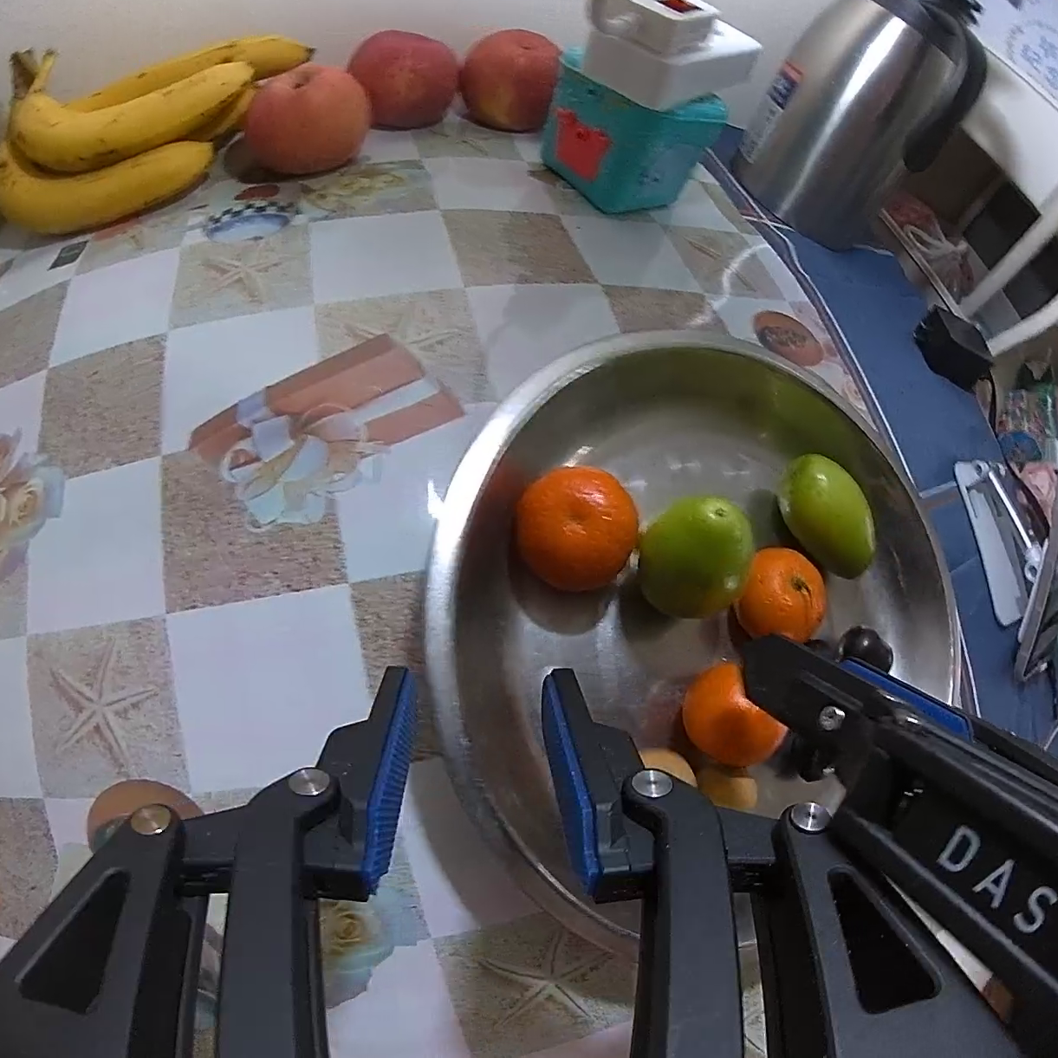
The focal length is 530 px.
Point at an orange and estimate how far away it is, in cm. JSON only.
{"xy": [577, 520], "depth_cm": 15.3}
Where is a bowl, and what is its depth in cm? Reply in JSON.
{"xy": [678, 414], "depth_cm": 20.0}
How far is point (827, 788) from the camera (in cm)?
16.3
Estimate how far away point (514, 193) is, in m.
0.25
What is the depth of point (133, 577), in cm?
15.9
